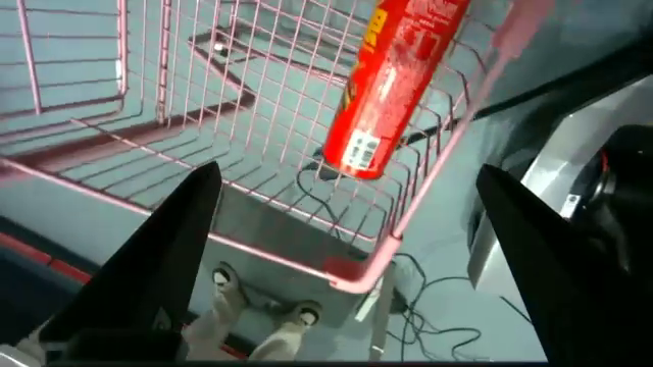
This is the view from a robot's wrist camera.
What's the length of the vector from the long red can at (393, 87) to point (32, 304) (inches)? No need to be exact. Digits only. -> 76
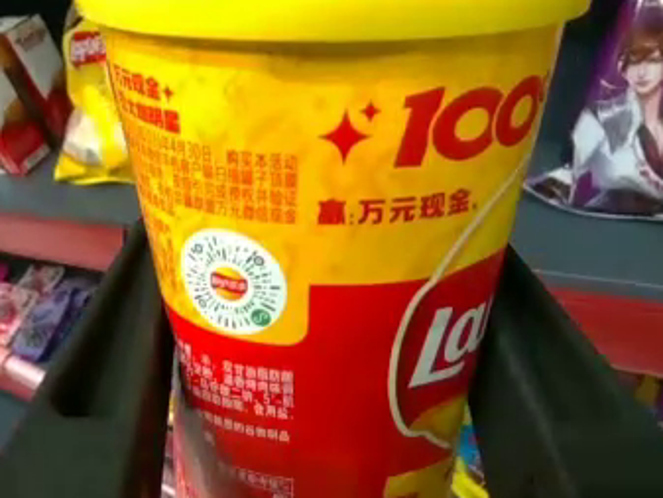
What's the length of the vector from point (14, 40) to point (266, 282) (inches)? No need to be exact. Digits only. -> 30
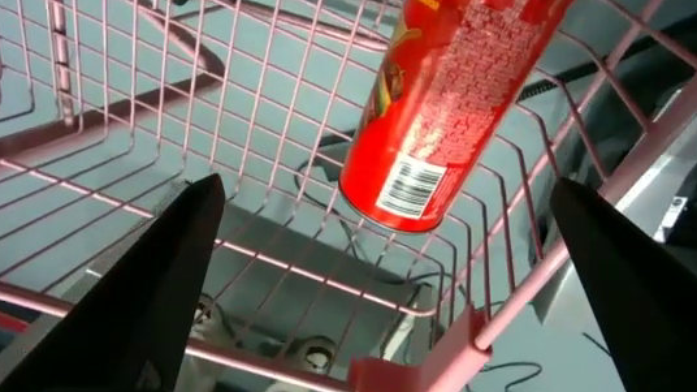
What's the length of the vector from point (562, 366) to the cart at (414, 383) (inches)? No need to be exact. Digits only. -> 48
